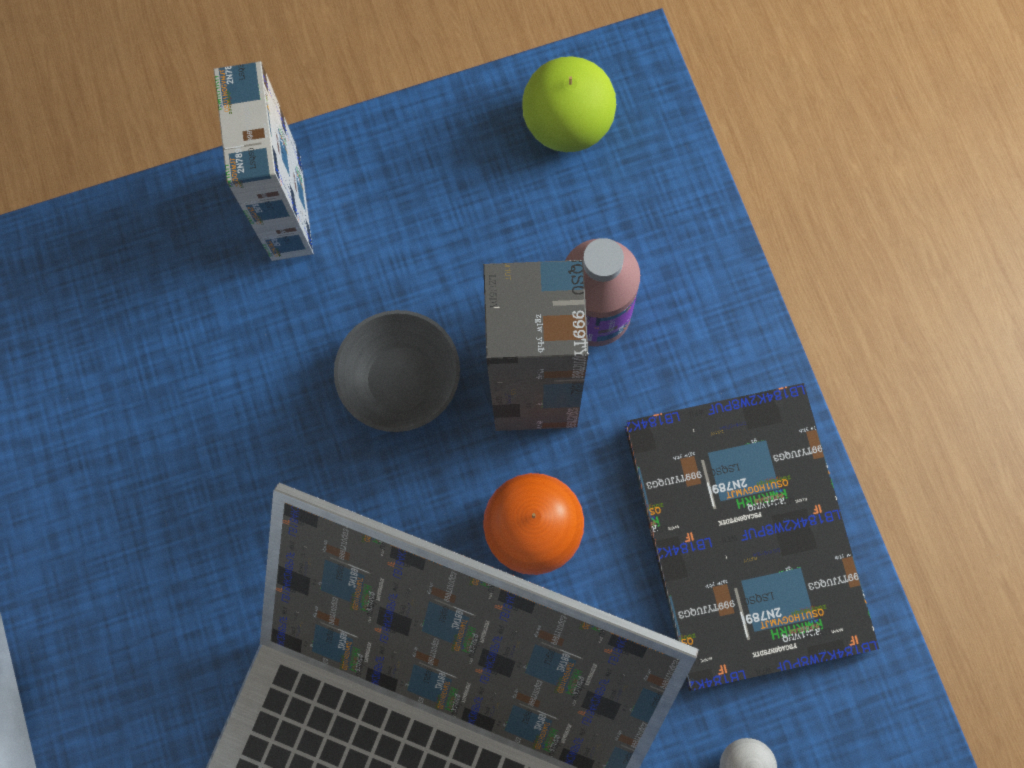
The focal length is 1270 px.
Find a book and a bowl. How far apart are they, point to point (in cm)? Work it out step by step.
Book: pixel (749, 536), depth ~ 100.3 cm
Bowl: pixel (396, 371), depth ~ 106.0 cm
Difference across the image ~ 31.4 cm
Depth difference = 106.0 - 100.3 = 5.7 cm
Total distance = sqrt(difference across the image**2 + depth difference**2) = sqrt(31.4**2 + 5.7**2) = 31.9 cm
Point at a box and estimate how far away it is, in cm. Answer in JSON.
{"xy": [262, 160], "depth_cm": 93.2}
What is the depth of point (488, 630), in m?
0.889
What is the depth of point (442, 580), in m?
0.870
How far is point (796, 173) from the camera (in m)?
1.777
